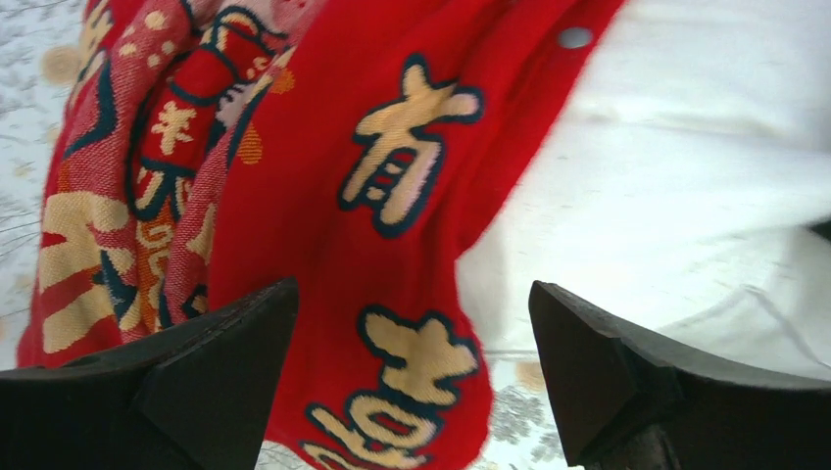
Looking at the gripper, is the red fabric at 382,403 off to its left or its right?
left
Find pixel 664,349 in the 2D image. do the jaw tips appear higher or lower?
higher
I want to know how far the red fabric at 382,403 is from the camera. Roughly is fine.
160 mm
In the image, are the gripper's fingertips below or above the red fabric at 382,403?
above
